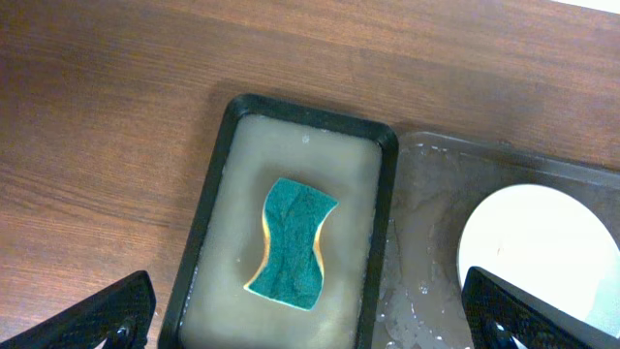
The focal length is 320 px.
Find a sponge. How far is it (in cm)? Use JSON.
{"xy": [285, 281], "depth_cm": 29.2}
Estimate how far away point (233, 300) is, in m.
0.317
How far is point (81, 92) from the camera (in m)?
0.364
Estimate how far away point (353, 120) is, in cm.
35.0
